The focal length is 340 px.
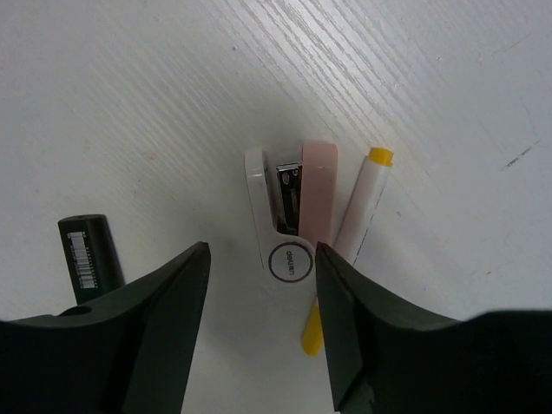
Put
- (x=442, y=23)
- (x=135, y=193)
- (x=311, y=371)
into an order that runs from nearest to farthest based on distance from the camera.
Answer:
(x=442, y=23) < (x=135, y=193) < (x=311, y=371)

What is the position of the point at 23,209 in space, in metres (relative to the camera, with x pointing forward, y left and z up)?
(0.187, 0.141, -0.001)

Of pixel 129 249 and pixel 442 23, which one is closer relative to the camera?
pixel 442 23

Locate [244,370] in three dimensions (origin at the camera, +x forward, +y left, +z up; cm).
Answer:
(21.3, 2.0, -10.3)

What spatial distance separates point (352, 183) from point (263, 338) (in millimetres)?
107

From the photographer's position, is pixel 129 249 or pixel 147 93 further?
pixel 129 249

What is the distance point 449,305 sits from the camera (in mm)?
192

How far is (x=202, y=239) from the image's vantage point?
187 mm

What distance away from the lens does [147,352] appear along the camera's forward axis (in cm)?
8.0

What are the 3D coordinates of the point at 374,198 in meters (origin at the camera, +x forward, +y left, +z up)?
(0.169, -0.049, 0.004)

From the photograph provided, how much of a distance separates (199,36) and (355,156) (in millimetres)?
93

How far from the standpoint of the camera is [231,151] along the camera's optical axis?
0.563 ft

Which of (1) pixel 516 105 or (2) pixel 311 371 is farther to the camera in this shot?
(2) pixel 311 371

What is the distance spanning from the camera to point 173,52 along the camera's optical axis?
15.9cm

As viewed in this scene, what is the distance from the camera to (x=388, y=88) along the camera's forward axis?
0.159 metres

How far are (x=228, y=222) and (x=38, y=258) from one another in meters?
0.116

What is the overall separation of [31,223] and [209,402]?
156 mm

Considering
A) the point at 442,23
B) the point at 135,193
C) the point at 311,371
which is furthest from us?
the point at 311,371

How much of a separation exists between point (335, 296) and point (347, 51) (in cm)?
11.1

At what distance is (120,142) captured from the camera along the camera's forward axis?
0.567 feet

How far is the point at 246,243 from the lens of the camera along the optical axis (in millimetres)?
186

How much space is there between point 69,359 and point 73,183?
155 mm

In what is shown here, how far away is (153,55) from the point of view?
0.524 feet
